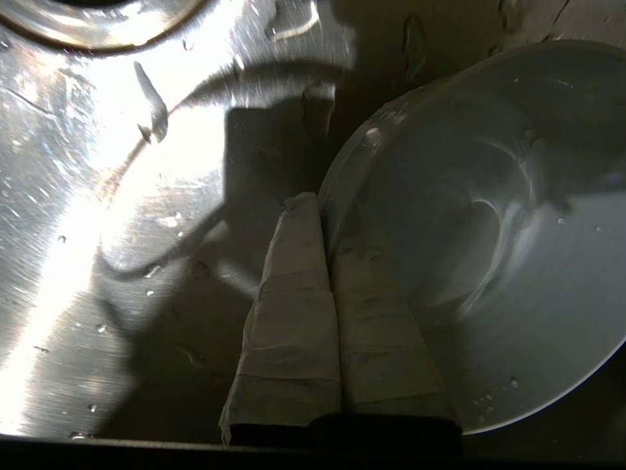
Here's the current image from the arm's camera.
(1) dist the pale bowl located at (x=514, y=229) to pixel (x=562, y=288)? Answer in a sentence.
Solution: A straight line from the pale bowl located at (x=514, y=229) to pixel (x=562, y=288) would be 1.2 inches long.
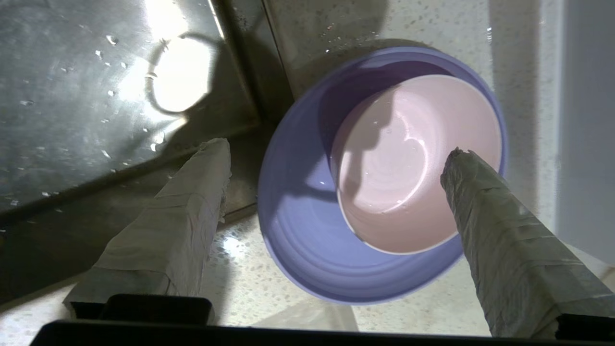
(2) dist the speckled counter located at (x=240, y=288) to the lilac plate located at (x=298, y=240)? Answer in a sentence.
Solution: A straight line from the speckled counter located at (x=240, y=288) to the lilac plate located at (x=298, y=240) would be 2.6 inches long.
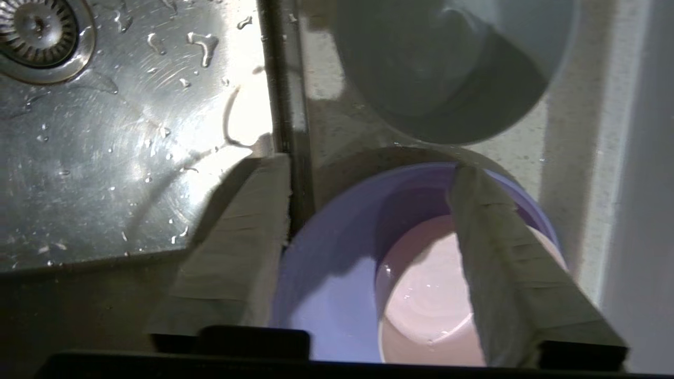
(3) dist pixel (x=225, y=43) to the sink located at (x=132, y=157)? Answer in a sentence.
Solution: A straight line from pixel (x=225, y=43) to the sink located at (x=132, y=157) would be 6.6 inches long.
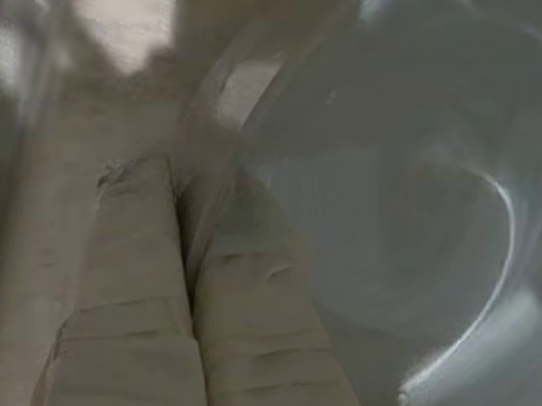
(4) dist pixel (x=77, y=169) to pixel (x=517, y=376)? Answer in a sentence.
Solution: A straight line from pixel (x=77, y=169) to pixel (x=517, y=376) would be 4.5 inches long.
